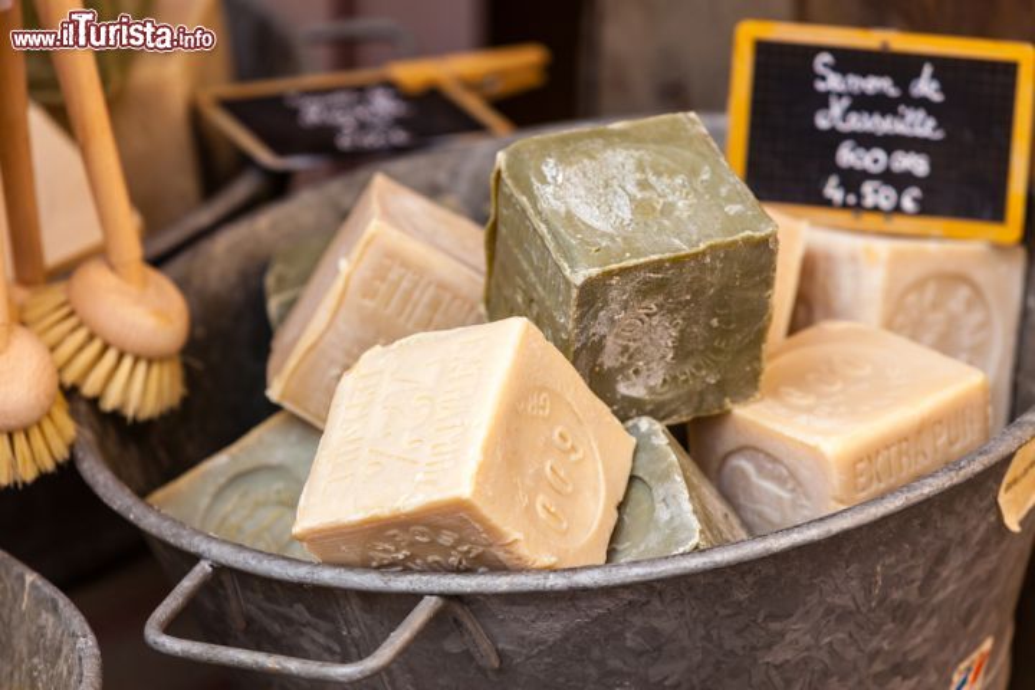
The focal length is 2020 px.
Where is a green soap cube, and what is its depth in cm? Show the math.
Location: (636, 262)
Edge pixels: (529, 138), (751, 397)
Size in pixels = sqrt((751 - 529)^2 + (397 - 138)^2) = 341 px
True size ≈ 12.8 cm
Distance from the camera = focal length * true size / size in pixels = 2020 * 12.8 / 341 = 75.8 cm
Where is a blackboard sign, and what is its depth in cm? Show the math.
Location: (339, 117)
Edge pixels: (207, 117), (500, 117)
Size in pixels = 500 - 207 = 293 px
True size ≈ 16.1 cm
Distance from the camera = focal length * true size / size in pixels = 2020 * 16.1 / 293 = 111.0 cm
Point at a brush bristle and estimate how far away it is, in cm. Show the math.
Location: (102, 361)
Edge pixels: (25, 306), (171, 408)
Size in pixels = sqrt((171 - 25)^2 + (408 - 306)^2) = 178 px
True size ≈ 7.1 cm
Distance from the camera = focal length * true size / size in pixels = 2020 * 7.1 / 178 = 80.6 cm
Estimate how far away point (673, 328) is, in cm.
75.3
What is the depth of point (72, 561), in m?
0.930
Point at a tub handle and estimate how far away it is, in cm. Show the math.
Location: (270, 659)
Edge pixels: (144, 627), (406, 647)
Size in pixels = sqrt((406 - 144)^2 + (647 - 627)^2) = 263 px
True size ≈ 8.7 cm
Distance from the camera = focal length * true size / size in pixels = 2020 * 8.7 / 263 = 66.8 cm
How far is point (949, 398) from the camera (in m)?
0.787
